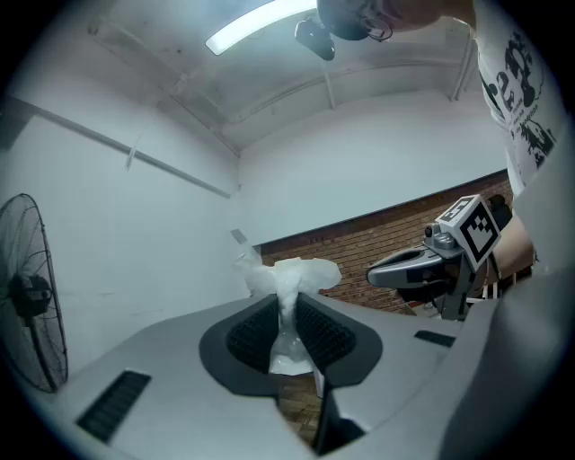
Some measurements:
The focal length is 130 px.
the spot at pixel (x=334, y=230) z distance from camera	1.74 metres
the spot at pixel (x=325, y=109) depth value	1.91 metres
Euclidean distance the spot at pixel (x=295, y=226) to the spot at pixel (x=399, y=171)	1.58 metres
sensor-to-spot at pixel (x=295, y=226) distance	1.79 metres
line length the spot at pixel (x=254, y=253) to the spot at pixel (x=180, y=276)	1.10 metres
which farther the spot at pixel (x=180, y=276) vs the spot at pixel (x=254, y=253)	the spot at pixel (x=254, y=253)
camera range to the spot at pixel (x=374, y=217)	1.57 metres
